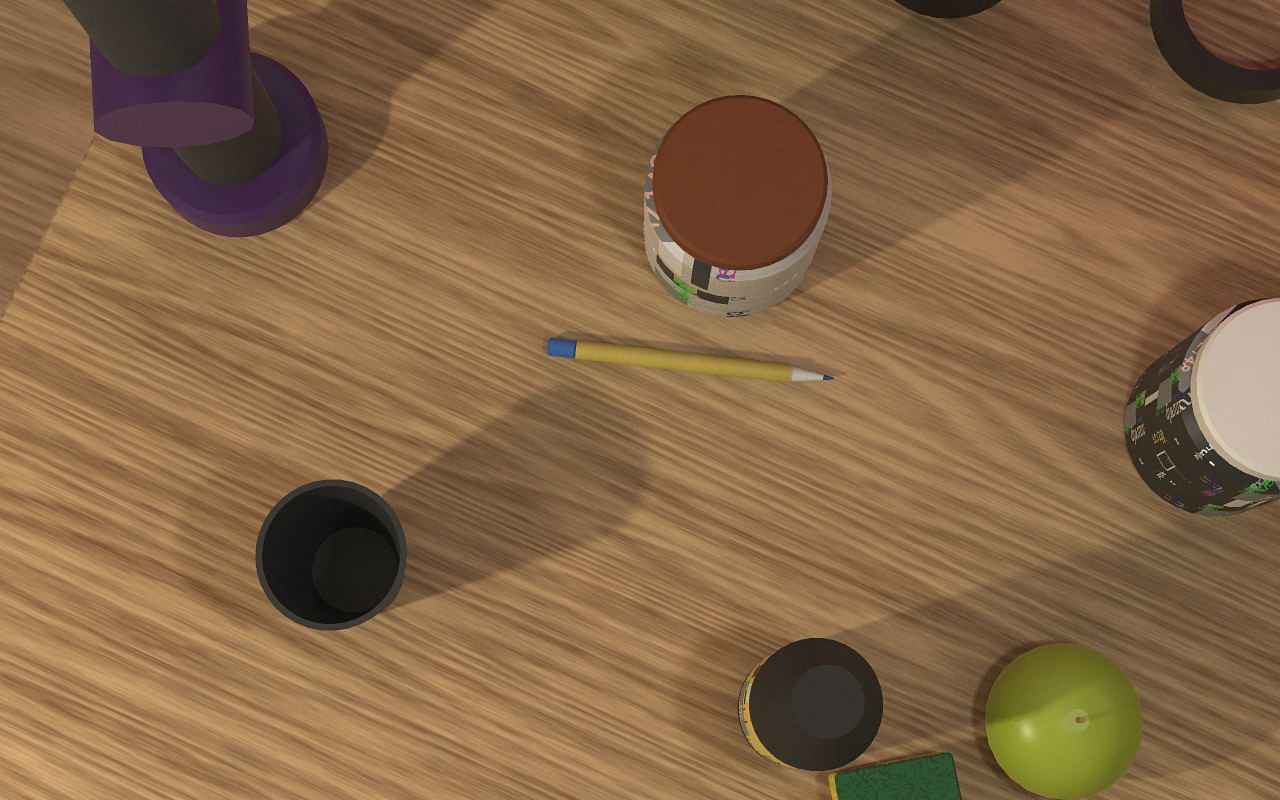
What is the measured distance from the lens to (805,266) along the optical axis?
1064 millimetres

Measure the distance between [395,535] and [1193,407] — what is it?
1.191 feet

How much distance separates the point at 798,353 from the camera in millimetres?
1104

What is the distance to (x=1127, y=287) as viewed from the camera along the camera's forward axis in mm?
1110

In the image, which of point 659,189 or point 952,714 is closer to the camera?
point 659,189

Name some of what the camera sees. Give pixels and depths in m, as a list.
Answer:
- cup (331, 555): 1.083 m
- pen (680, 361): 1.094 m

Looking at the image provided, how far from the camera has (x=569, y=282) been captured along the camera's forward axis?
110.9cm

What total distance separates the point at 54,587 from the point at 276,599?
153 millimetres

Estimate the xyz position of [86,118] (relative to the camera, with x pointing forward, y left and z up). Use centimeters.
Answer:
(201.8, 50.3, 25.6)

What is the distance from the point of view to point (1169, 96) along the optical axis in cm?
112.6

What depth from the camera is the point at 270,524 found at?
1.000 metres

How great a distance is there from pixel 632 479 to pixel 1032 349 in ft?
0.687

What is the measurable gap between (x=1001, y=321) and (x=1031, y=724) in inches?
8.23

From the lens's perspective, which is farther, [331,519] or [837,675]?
[331,519]

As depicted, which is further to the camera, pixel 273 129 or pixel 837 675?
pixel 273 129

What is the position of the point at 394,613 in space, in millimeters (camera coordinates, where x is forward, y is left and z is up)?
(1083, 120, -104)

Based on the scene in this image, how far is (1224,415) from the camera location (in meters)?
0.964

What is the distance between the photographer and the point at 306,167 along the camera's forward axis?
3.552 feet
